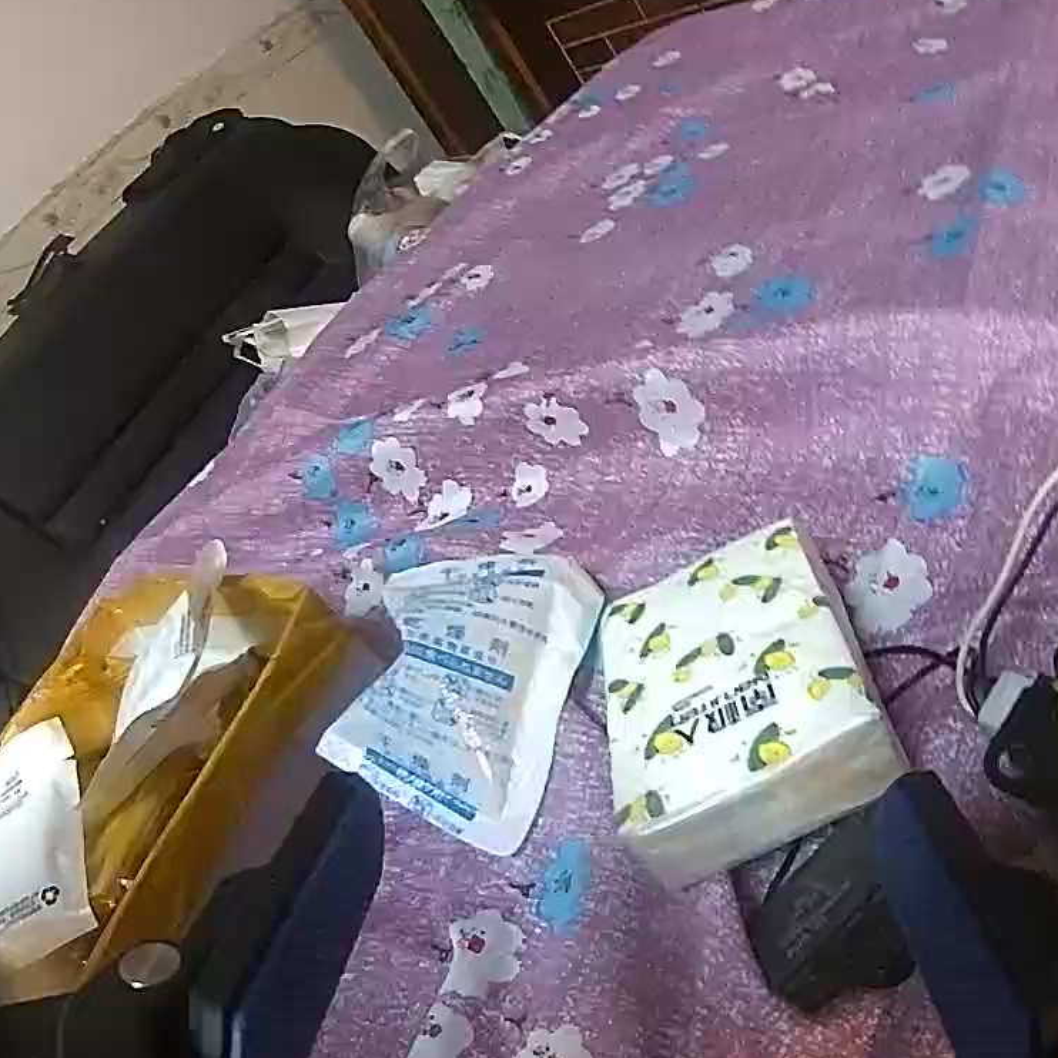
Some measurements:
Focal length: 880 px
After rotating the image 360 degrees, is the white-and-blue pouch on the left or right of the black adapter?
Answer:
Left
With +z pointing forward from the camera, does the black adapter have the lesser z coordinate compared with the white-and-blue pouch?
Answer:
Yes
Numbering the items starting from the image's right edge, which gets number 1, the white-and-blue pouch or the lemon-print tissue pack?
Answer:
The lemon-print tissue pack
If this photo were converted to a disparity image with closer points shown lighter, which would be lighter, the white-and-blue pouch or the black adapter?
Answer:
The black adapter
